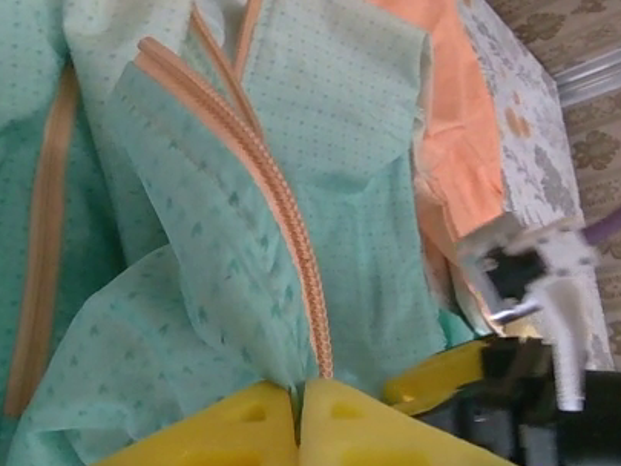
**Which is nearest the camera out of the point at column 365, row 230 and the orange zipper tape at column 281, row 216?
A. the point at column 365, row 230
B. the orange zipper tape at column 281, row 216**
B

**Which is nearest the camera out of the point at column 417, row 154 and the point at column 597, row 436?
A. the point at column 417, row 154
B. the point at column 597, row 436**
B

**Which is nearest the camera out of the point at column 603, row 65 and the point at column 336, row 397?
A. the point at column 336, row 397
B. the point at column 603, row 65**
A

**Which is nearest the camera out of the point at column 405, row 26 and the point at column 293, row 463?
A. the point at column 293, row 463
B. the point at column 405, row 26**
A

